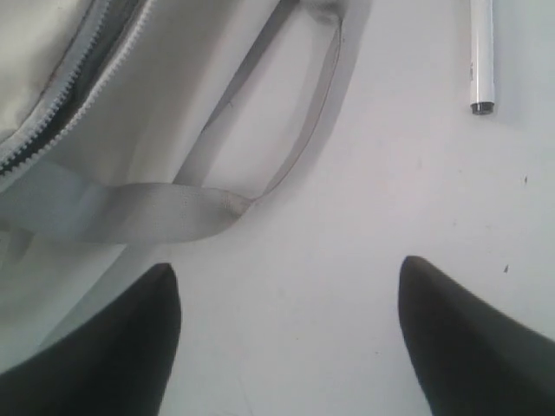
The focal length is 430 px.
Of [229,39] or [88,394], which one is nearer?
[88,394]

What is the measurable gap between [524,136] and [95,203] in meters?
0.278

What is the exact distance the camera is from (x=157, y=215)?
273 millimetres

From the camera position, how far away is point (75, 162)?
0.258 meters

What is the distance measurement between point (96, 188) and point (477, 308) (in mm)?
236

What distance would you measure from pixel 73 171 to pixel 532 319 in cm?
29.5

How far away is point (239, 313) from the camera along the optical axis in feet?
0.939

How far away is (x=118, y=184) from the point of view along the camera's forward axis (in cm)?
27.2

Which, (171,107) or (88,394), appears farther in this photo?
(171,107)

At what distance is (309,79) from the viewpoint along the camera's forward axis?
29.9 centimetres

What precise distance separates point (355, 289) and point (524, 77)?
0.590ft

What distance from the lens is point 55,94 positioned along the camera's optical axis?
0.221 meters

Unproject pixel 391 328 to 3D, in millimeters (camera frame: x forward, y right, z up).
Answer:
(277, 74, -90)

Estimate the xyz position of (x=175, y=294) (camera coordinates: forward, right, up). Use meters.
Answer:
(0.119, -0.028, -0.029)

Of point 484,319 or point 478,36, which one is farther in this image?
point 478,36

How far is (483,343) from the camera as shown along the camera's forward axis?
75mm

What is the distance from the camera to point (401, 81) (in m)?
0.295

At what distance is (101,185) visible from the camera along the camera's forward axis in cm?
26.8

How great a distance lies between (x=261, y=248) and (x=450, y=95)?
0.539 feet

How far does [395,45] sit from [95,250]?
24.8 cm

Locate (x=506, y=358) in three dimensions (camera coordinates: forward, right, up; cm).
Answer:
(7.0, 3.7, -2.7)
